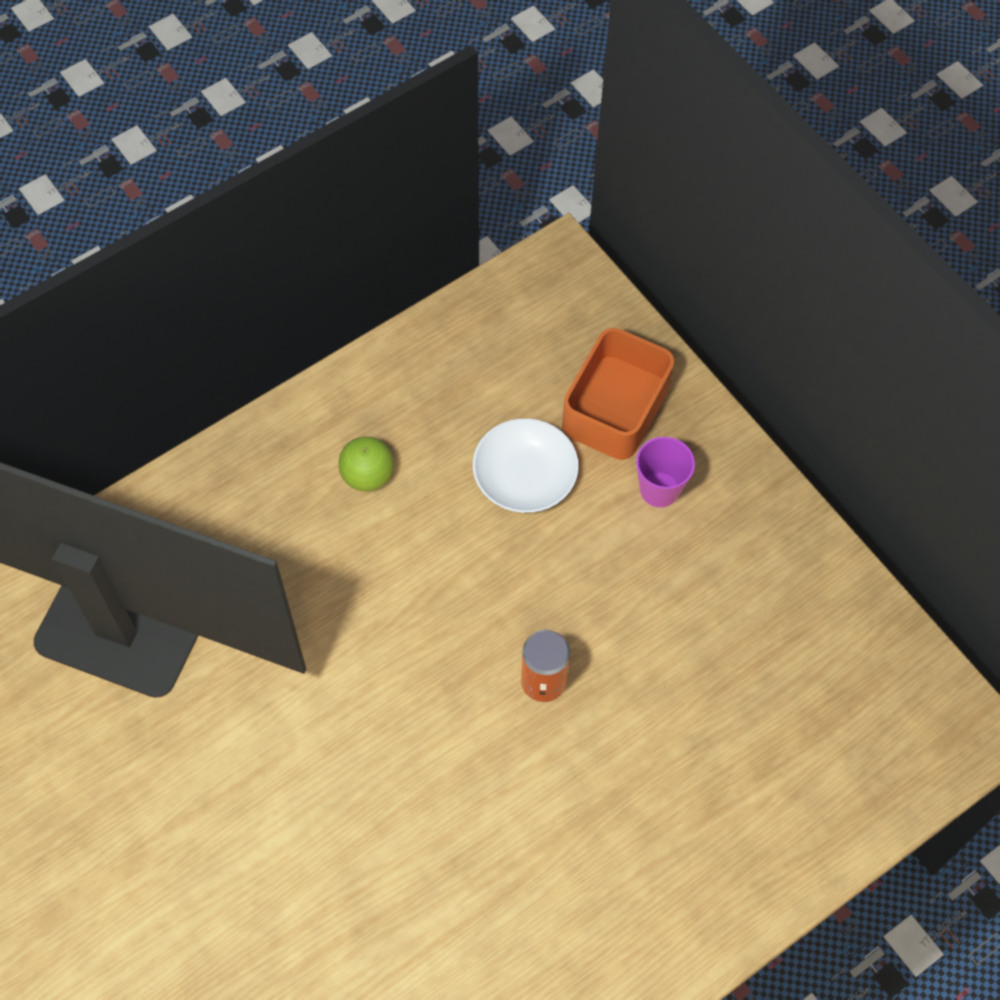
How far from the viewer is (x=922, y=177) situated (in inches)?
152.34

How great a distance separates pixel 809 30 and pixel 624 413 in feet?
6.131

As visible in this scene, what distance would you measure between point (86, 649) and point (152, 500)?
0.254m

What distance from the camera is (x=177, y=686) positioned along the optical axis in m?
2.390

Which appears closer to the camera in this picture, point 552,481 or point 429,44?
point 552,481

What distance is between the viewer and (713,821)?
7.578 feet

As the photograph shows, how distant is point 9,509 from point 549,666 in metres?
0.741

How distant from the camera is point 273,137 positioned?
3.905m

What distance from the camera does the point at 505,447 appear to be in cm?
255.4

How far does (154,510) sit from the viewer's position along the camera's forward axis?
98.88 inches

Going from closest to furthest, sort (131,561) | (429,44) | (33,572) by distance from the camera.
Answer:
1. (131,561)
2. (33,572)
3. (429,44)

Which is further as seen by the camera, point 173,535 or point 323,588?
point 323,588

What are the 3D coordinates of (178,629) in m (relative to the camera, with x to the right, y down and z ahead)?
(-0.465, 0.187, 2.417)

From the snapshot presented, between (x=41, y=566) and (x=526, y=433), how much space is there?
0.743 meters

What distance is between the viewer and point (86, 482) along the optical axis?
3.022 meters

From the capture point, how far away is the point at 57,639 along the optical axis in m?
2.409

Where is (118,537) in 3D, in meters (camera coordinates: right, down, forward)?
(-0.475, 0.047, 2.081)

